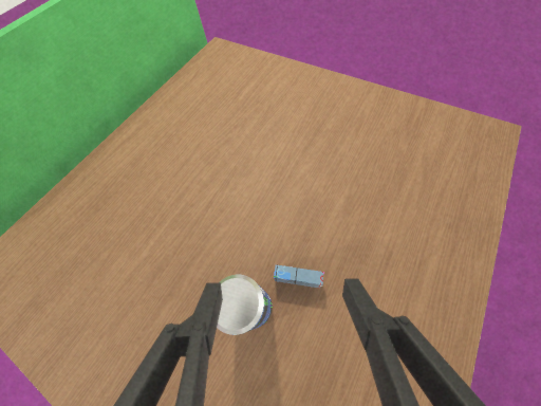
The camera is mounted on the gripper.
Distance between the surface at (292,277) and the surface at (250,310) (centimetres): 11.3
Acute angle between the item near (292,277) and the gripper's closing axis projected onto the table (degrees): 11
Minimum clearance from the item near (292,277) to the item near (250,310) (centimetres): 2.1
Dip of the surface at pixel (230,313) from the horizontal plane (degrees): 0
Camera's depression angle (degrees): 64
